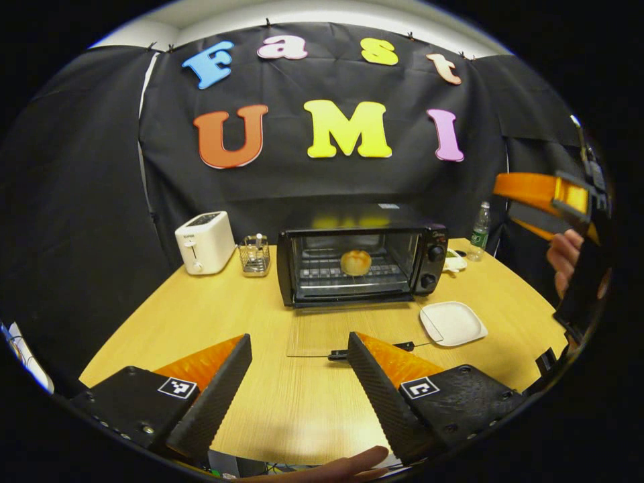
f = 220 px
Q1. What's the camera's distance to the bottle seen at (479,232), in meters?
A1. 0.539

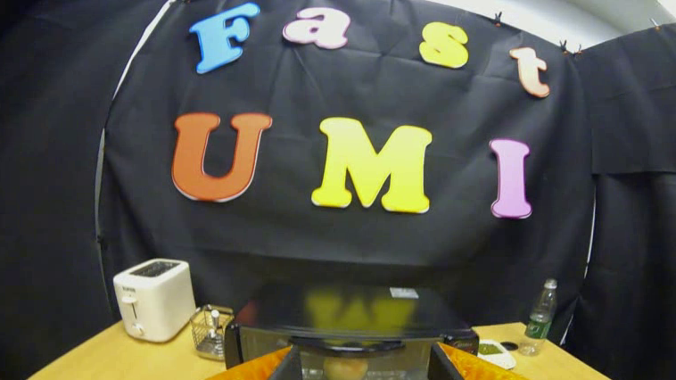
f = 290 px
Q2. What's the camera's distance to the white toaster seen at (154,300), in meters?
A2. 0.432

